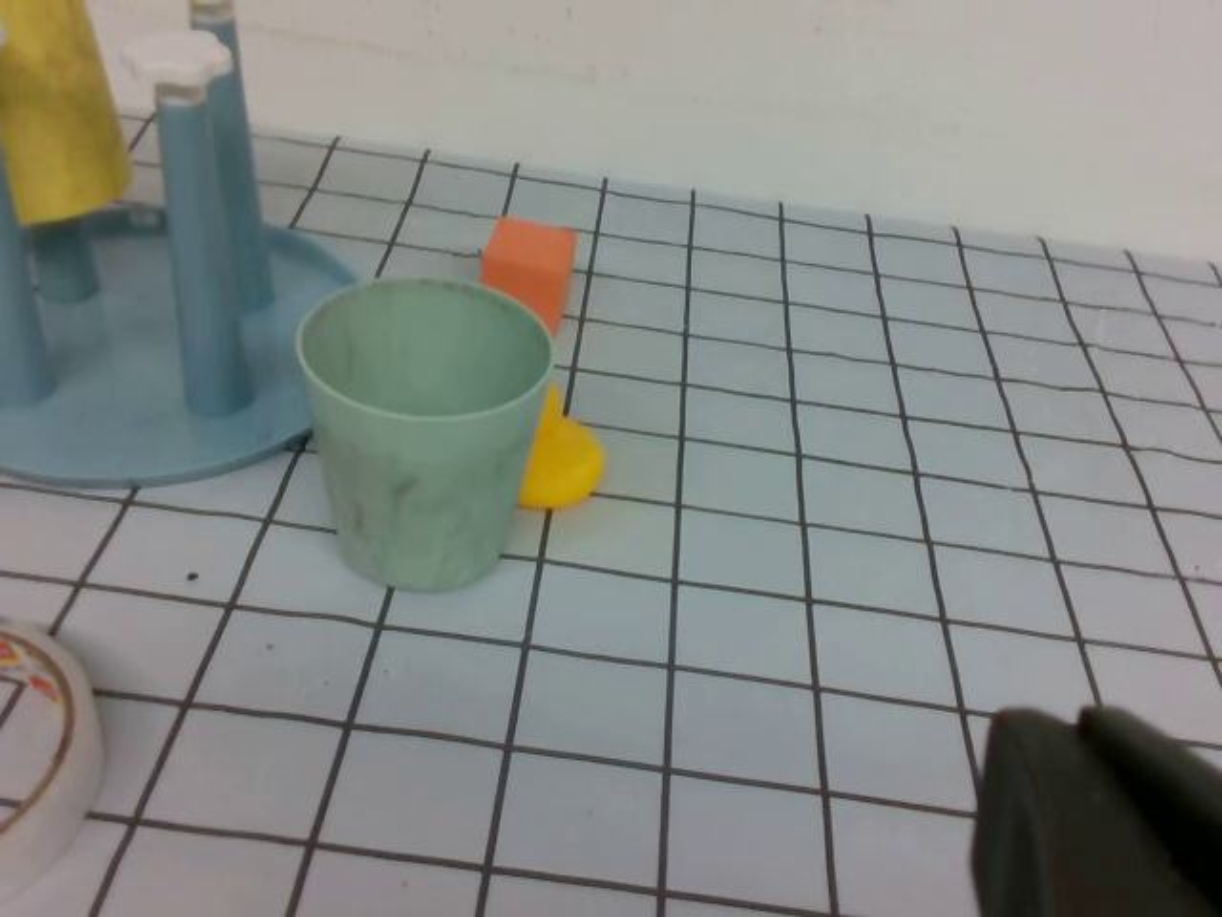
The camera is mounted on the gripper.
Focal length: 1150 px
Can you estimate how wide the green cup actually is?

~6.5cm

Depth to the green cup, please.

~38.2cm

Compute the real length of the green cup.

~9.8cm

